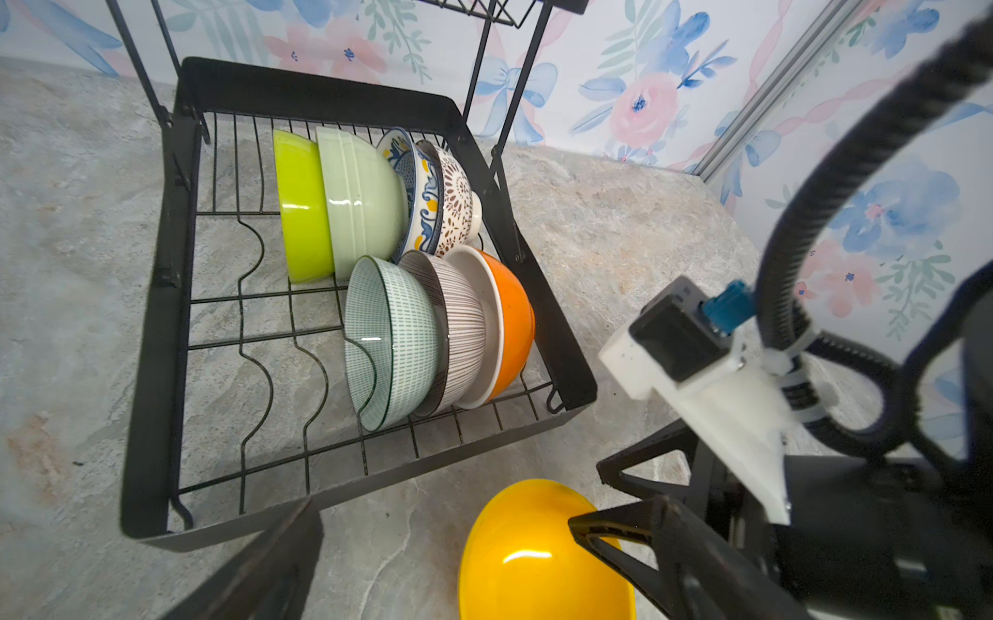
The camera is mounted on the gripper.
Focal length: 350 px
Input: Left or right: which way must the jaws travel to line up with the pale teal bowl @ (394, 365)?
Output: Should be left.
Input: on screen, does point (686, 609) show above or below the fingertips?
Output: In the shot, point (686, 609) is below the fingertips.
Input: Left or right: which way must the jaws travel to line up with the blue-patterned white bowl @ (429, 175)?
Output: Should be left.
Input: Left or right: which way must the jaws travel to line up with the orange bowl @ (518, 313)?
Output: Should be right.
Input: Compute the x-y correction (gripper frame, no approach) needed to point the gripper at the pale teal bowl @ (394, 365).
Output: To line the gripper up with the pale teal bowl @ (394, 365) in its own frame, it should move 5.2 cm left and 2.1 cm down.
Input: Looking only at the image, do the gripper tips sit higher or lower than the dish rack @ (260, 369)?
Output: The gripper tips are lower in the image.
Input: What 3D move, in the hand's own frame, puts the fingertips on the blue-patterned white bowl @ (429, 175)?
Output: You'd move 4.7 cm left, 5.7 cm up and 23.0 cm forward.
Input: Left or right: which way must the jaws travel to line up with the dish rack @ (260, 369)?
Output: Should be left.
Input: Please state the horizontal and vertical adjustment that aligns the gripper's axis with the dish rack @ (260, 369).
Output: In the gripper's frame, pointing the fingers straight at the dish rack @ (260, 369) calls for a shift of 17.3 cm left and 6.5 cm down.
